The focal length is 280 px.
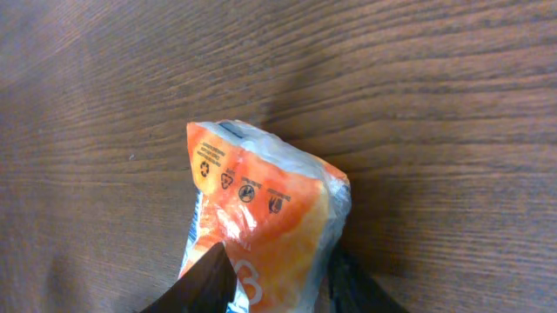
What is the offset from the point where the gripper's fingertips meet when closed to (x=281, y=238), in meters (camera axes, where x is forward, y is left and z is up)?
(-0.021, -0.002, 0.013)

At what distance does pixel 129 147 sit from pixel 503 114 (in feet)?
0.582

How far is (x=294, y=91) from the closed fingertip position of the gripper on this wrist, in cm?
6.1

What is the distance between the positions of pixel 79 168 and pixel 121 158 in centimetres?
6.0

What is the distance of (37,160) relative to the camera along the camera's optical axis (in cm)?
25.4

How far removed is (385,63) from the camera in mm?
89

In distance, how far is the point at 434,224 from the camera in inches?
3.26

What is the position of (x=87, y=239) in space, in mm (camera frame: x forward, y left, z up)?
(205, 138, -61)

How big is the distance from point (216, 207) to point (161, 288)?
10.5cm

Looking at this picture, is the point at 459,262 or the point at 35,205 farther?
the point at 35,205

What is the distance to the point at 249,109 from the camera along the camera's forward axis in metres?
0.119

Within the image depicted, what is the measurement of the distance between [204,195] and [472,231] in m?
0.078

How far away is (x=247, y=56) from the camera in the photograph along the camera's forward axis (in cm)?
11.9

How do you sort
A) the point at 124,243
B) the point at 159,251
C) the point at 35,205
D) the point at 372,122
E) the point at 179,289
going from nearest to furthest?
1. the point at 179,289
2. the point at 372,122
3. the point at 159,251
4. the point at 124,243
5. the point at 35,205

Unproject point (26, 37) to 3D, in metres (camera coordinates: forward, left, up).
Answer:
(0.260, 0.231, 0.109)

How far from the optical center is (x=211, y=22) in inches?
5.13

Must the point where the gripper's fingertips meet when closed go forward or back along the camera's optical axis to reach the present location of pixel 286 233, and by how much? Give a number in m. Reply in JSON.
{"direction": "back", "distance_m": 0.021}

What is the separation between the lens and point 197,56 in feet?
0.446

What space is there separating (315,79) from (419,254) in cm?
6.7

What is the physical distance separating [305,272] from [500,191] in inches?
2.21

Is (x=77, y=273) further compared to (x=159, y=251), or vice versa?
(x=77, y=273)

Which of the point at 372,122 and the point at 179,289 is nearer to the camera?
the point at 179,289

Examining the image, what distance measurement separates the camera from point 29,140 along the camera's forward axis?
0.264m

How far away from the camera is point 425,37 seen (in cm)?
8.3

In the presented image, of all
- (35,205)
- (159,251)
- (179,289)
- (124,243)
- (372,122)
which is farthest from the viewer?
(35,205)

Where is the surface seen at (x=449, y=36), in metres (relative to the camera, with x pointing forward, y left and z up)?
(0.080, -0.049, 0.034)

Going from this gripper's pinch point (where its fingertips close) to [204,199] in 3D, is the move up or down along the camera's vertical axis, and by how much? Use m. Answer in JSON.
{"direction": "up", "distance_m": 0.021}
